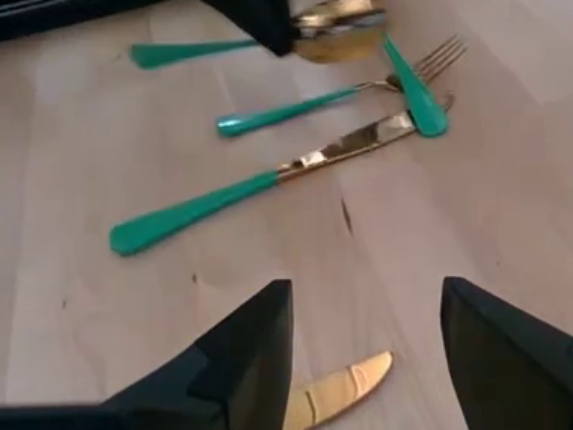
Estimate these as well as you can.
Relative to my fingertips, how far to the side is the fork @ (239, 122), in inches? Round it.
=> Probably 3 in to the left.
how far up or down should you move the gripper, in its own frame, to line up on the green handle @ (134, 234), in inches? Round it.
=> Shift 2 in down.
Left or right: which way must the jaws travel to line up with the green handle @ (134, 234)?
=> It's left for the green handle @ (134, 234).
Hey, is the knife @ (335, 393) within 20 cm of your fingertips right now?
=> yes
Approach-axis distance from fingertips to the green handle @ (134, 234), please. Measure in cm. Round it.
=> I'd say 16 cm.
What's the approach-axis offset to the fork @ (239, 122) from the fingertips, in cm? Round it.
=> 23 cm ahead.
